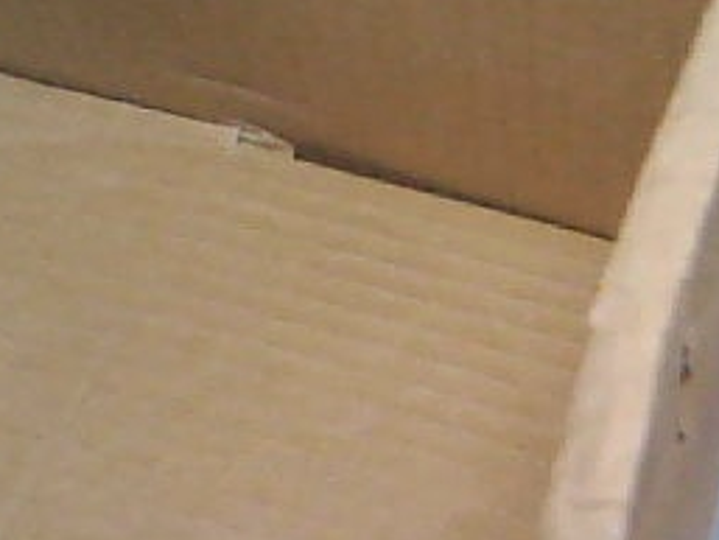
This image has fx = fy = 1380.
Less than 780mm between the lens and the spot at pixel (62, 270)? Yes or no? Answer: Yes.
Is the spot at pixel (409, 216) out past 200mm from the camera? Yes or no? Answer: Yes.
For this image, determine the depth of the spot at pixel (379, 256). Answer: 349mm.
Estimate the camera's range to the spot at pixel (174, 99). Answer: 366mm.
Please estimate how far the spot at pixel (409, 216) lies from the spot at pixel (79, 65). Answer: 100mm.
